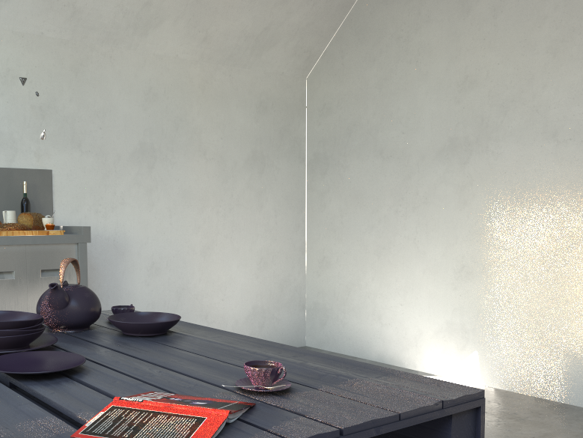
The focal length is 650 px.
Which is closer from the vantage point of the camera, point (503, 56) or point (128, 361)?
point (128, 361)

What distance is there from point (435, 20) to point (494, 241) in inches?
63.9

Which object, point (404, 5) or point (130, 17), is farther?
point (404, 5)

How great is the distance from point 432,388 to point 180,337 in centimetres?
80

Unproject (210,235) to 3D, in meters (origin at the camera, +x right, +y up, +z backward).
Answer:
(-0.64, -0.13, -5.19)

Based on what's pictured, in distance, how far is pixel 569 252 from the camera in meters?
4.34

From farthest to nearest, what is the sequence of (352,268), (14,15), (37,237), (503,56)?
(352,268)
(503,56)
(14,15)
(37,237)

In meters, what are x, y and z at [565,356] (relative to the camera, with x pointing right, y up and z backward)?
(1.65, -0.85, -4.35)

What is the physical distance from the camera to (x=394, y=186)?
526 cm

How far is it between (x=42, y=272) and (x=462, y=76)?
3146 mm

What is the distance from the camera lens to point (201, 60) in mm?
5127

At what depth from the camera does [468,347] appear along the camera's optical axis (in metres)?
4.80

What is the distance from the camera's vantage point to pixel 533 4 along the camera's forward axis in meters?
4.52

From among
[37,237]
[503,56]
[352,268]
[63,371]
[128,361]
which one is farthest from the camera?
[352,268]

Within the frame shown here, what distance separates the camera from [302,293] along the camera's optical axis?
5.90 m

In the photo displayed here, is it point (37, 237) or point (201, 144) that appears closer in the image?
point (37, 237)

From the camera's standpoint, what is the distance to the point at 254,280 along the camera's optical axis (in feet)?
18.1

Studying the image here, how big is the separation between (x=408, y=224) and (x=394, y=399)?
391 cm

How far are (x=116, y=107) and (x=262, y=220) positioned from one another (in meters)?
1.60

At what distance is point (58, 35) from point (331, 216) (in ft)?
8.69

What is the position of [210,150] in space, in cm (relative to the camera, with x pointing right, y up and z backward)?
(-63, 54, -519)

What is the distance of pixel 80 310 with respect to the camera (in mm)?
1941

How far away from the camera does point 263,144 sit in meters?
5.58
